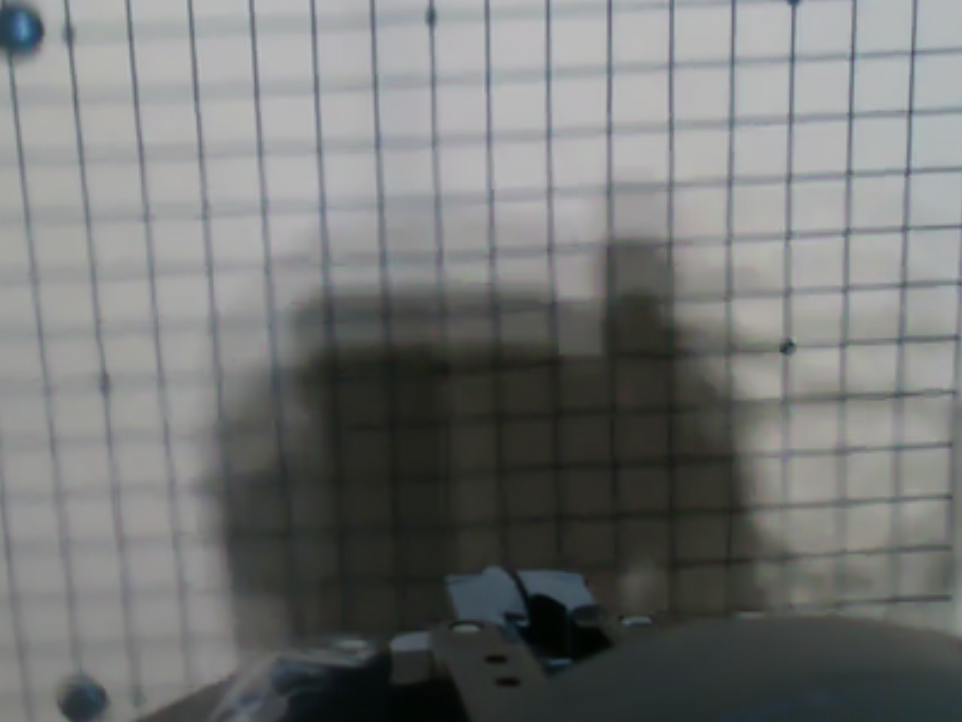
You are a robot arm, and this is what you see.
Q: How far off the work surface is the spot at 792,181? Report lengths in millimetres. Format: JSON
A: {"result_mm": 0}
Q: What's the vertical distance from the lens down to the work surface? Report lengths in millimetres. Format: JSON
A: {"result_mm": 440}
